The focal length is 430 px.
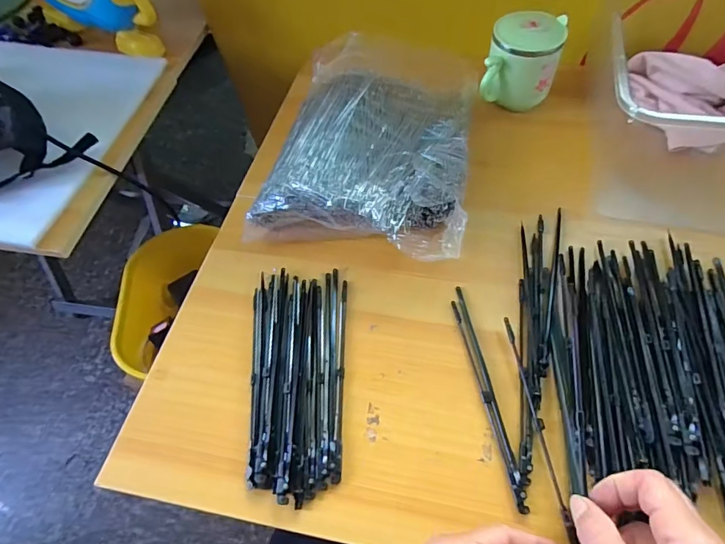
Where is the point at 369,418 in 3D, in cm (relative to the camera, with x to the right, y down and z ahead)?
(0.6, 11.9, 34.3)

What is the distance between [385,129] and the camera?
0.437 metres

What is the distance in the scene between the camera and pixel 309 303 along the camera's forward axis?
403 millimetres

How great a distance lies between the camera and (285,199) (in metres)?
0.410

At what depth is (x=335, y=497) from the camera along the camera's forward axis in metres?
0.317

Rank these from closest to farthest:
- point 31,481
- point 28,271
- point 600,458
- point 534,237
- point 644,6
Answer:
1. point 600,458
2. point 534,237
3. point 644,6
4. point 31,481
5. point 28,271

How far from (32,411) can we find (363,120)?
942 millimetres

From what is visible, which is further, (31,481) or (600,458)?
(31,481)

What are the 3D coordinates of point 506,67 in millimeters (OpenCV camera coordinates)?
(163, -229, 478)

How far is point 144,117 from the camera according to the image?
0.573 metres

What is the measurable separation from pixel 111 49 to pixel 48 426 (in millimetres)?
723

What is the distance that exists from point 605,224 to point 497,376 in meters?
0.201

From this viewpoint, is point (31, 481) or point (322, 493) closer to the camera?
point (322, 493)

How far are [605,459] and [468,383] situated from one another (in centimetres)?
11.1

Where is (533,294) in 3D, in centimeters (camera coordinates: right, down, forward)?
(15.7, 2.0, 38.1)

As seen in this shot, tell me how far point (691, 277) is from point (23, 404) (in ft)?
3.920

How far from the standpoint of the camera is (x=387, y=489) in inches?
12.59

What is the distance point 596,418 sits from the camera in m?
0.306

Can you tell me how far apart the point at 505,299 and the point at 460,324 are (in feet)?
0.161

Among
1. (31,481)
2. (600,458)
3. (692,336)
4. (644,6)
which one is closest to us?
(600,458)

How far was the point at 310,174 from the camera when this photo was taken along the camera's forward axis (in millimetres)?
415

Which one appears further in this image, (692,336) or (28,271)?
(28,271)

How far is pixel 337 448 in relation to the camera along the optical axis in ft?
1.085
